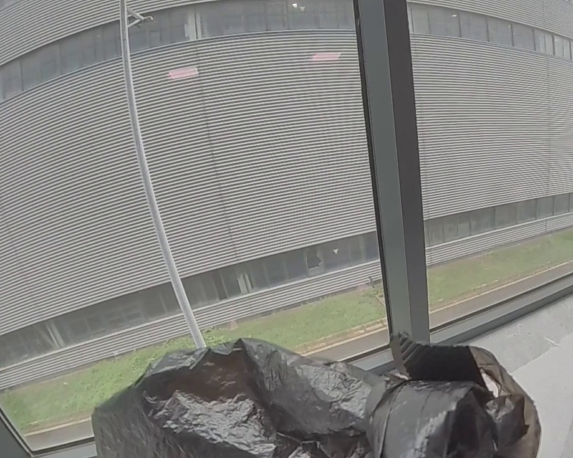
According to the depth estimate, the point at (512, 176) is 94.5 cm from the camera.
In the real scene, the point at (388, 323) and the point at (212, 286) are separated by 54.2 cm, point to point.
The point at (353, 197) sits 88.4 cm from the camera.
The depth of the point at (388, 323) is 96.0 cm.
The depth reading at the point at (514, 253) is 101.0 cm.
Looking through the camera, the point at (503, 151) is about 92.1 cm away.
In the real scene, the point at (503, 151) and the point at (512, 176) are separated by 9.9 cm, point to point.
